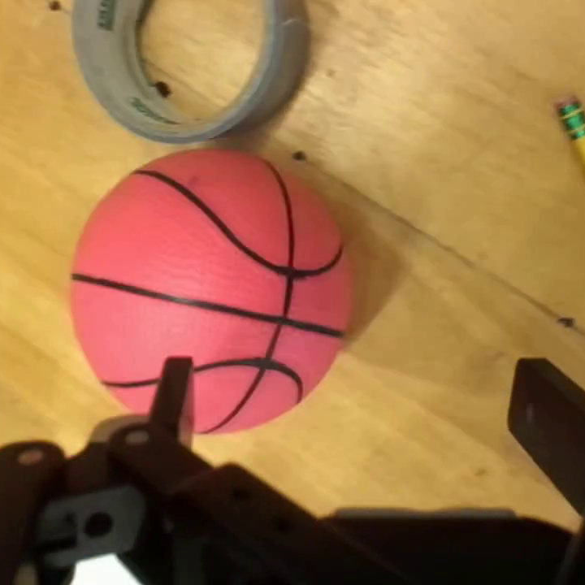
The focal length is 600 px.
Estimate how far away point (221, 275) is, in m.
0.213
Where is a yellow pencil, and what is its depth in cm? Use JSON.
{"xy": [569, 108], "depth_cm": 24.1}
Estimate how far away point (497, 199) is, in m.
0.265
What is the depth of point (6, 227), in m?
0.356
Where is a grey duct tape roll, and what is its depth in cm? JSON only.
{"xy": [140, 108], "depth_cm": 26.8}
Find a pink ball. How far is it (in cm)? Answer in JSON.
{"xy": [212, 281], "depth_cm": 21.3}
